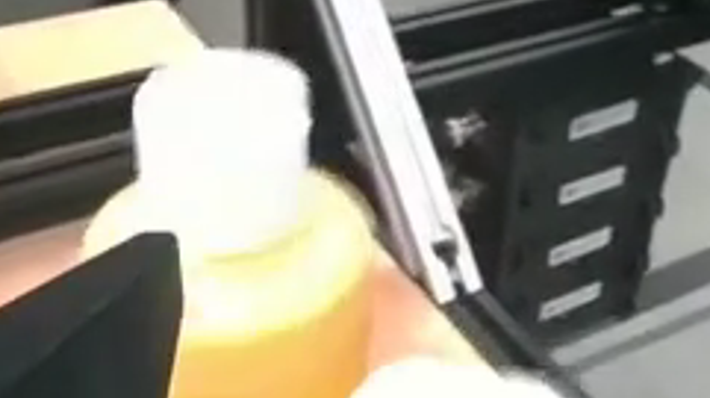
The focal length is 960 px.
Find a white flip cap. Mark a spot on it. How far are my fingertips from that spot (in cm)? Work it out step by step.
Where the fingertips would meet: at (486, 270), depth ≈ 11.0 cm
White flip cap: at (225, 104), depth ≈ 15.2 cm
Ahead = object depth - fingertip depth = 15.2 - 11.0 = 4.2 cm
Right of the fingertips ≈ -3.7 cm
Down from the fingertips ≈ -1.9 cm
Distance = √(ahead² + right² + down²) = √(4.2² + (-3.7)² + (-1.9)²) = 5.9 cm
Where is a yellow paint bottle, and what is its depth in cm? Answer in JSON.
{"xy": [269, 228], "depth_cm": 15.5}
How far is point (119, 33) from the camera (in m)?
0.536
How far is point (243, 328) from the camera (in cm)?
15.0
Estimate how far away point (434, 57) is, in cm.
50.2
